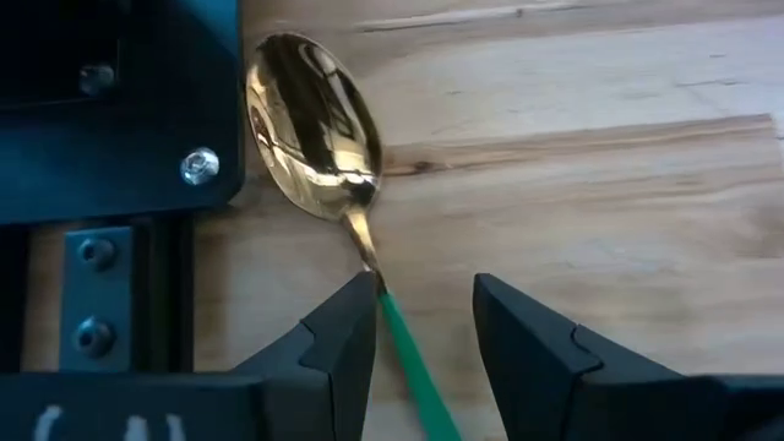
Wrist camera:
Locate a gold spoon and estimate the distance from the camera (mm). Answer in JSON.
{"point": [312, 135], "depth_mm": 117}

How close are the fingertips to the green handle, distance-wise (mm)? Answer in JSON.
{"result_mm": 23}

